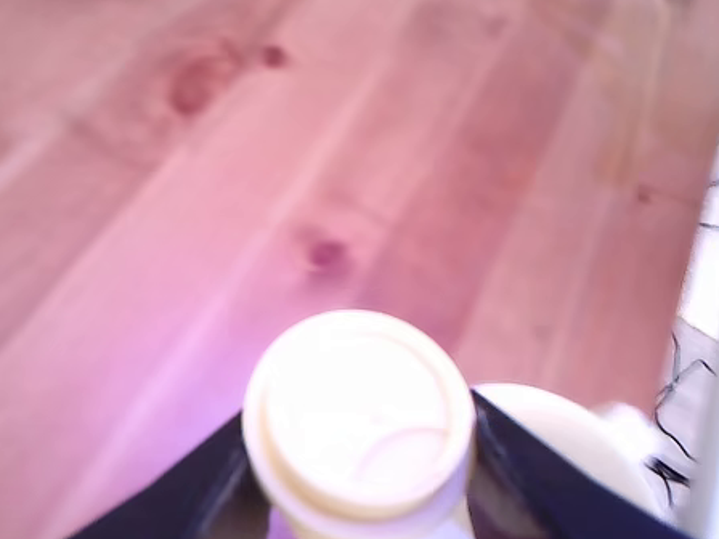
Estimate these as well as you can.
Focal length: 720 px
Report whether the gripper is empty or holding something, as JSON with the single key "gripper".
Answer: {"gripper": "holding"}
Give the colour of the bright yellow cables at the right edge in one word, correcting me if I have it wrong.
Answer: Black
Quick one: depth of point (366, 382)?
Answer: The distance between the lens and point (366, 382) is 4.5 inches.
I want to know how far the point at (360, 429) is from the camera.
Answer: The point at (360, 429) lies at roughly 4.3 inches from the camera.
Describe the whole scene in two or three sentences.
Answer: A pale, round-topped object sits between the dark gripper fingers at the bottom of the view, above a reddish-brown wooden plank surface with knots. Another white, rounded object is partly visible behind it to the right. Thin black cables lie on a pale area at the right edge, and the picture is blurry and brightly lit.
